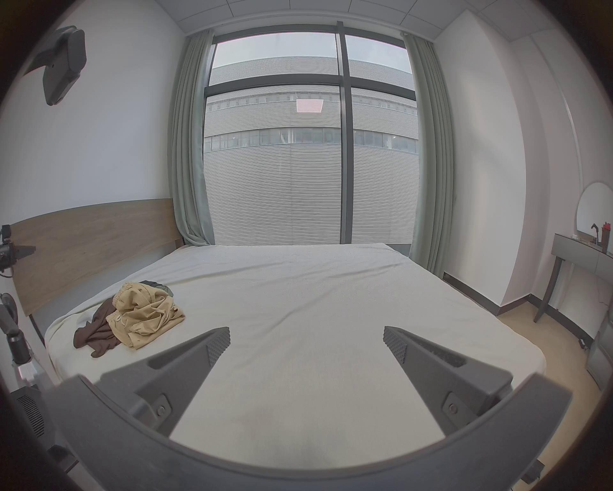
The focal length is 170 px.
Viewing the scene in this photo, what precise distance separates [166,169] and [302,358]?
182.9cm

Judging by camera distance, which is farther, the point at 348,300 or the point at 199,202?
the point at 199,202

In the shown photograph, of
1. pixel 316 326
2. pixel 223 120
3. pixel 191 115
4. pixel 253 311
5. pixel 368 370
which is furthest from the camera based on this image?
pixel 223 120

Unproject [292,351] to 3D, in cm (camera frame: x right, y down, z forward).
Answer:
(-3.6, 28.6, 40.0)

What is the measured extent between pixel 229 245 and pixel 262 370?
143.4cm

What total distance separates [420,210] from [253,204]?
5.216 ft

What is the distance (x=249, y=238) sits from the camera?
157.4cm

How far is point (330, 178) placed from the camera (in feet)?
4.893

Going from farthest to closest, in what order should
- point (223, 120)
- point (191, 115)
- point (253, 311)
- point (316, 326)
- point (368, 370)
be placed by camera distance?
1. point (223, 120)
2. point (191, 115)
3. point (253, 311)
4. point (316, 326)
5. point (368, 370)

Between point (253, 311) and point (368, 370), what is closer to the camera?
point (368, 370)

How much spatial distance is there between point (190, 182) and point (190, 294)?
3.676 feet

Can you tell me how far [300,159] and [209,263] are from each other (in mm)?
1166

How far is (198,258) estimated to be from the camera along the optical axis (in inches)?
42.68

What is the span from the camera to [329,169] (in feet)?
4.817

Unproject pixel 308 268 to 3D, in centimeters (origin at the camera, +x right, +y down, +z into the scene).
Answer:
(1.2, 13.1, 94.6)

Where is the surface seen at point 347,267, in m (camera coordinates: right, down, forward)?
(0.245, 0.126, 0.958)

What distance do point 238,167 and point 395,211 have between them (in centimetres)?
154.8

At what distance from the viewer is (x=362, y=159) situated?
135.0 centimetres

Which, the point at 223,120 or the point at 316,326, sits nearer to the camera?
the point at 316,326

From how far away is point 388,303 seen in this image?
0.588 meters

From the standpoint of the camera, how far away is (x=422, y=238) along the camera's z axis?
1.393m

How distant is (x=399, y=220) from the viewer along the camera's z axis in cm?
148.2

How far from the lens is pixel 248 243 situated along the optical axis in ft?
5.201
